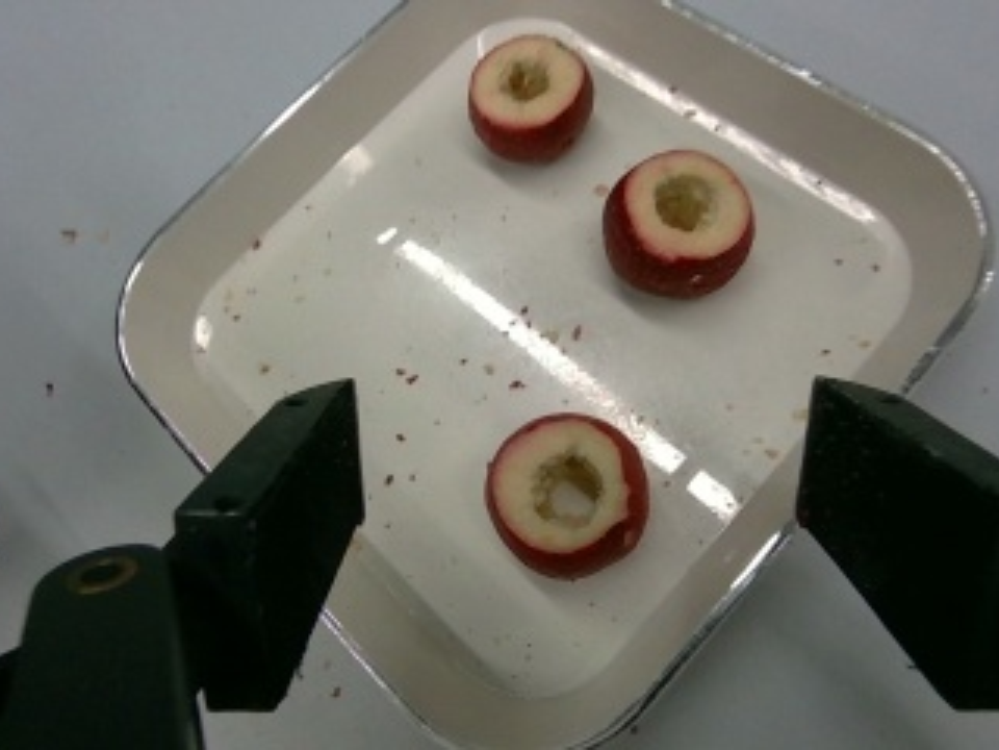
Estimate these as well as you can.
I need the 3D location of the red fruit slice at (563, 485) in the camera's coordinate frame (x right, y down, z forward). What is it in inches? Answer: (0.3, 0.9, 5.2)
